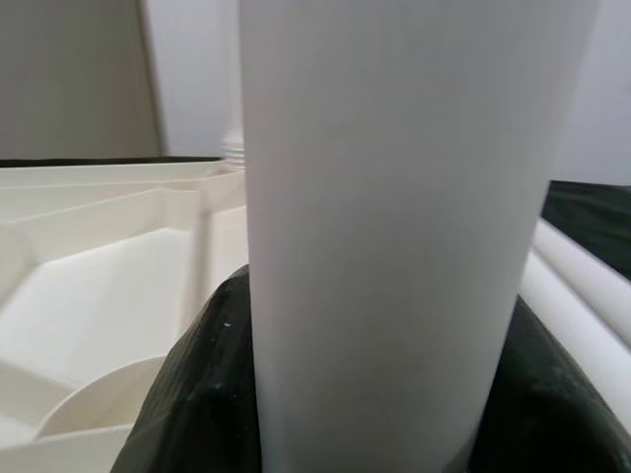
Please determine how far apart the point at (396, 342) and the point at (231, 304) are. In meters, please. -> They're about 0.028 m apart.
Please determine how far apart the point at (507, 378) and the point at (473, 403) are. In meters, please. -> They're about 0.006 m apart.
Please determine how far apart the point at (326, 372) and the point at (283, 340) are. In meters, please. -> They're about 0.007 m apart.
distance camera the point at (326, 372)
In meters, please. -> Close to 0.054 m.
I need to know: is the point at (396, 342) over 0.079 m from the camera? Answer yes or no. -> no
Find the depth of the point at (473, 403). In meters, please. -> 0.056 m from the camera.
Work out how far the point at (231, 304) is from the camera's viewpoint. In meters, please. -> It's about 0.065 m away.
